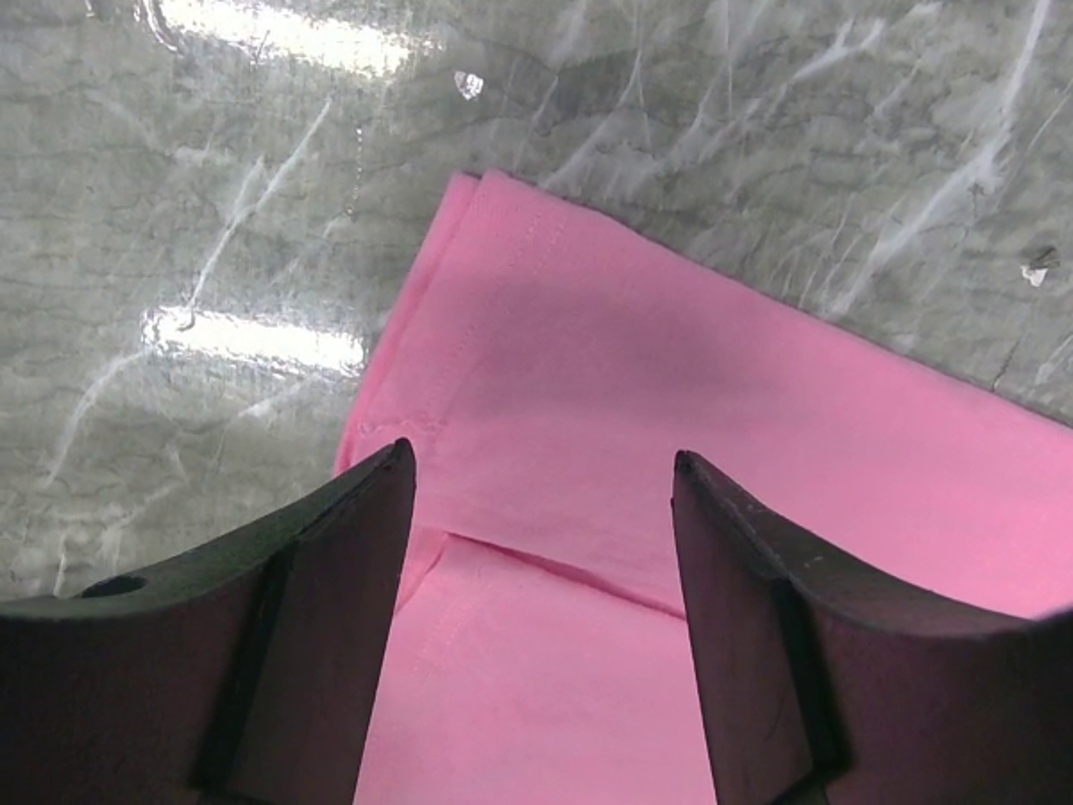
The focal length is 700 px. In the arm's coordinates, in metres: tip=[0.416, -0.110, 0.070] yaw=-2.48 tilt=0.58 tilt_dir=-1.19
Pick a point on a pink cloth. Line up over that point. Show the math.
Pink cloth: pixel (558, 353)
Where the gripper would land: (518, 385)
Gap right in the picture ≈ 0.011 m
Gap up in the picture ≈ 0.009 m
Picture right, in the arm's axes = (cos(yaw), sin(yaw)) = (cos(-2.48), sin(-2.48)) = (-0.789, -0.614)
Picture up, in the arm's axes = (-sin(yaw), cos(yaw)) = (0.614, -0.789)
Move = gap right × picture right + gap up × picture up = 0.011 × (-0.789, -0.614) + 0.009 × (0.614, -0.789) = (-0.003, -0.014) m
Goal = tip + move = (0.416, -0.110) + (-0.003, -0.014) = (0.413, -0.124) m
Distance to move = √((-0.003)² + (-0.014)²) = 0.014 m
Lined up already (within 0.02 m)? 0.014 < 0.02, so yes
